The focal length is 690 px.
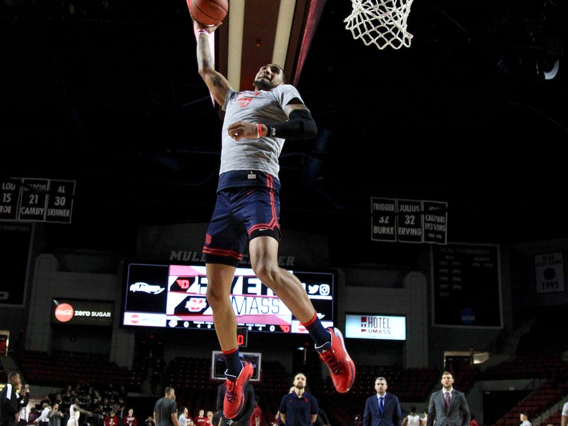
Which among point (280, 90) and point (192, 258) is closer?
point (280, 90)

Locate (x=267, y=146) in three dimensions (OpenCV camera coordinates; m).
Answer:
(-0.10, -0.39, 4.01)

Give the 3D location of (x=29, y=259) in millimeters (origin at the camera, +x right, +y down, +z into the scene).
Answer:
(-9554, 1752, 25951)

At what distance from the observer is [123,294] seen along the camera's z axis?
24005 millimetres

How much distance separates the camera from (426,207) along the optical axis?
1739 centimetres

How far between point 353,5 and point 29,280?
22.9 meters

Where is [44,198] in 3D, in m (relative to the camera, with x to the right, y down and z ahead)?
(-5.73, -0.35, 16.50)

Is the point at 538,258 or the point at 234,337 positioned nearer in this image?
the point at 234,337

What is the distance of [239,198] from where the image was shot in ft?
12.6

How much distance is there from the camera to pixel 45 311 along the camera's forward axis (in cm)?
2558

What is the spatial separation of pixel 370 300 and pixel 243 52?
812 inches

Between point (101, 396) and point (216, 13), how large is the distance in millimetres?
20402

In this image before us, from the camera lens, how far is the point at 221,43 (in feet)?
23.3

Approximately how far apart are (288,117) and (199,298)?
794 inches

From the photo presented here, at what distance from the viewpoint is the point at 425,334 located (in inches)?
1056

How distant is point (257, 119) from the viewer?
3982 mm

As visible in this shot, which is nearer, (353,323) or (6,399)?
(6,399)

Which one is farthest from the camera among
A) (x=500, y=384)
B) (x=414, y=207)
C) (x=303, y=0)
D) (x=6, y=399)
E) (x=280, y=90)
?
(x=500, y=384)

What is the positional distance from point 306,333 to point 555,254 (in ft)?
36.3

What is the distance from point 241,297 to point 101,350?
7.14 meters

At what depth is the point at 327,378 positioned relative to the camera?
2634 centimetres

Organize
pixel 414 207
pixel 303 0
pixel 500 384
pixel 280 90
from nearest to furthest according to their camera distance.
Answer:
1. pixel 280 90
2. pixel 303 0
3. pixel 414 207
4. pixel 500 384

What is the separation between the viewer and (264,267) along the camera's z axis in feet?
11.7
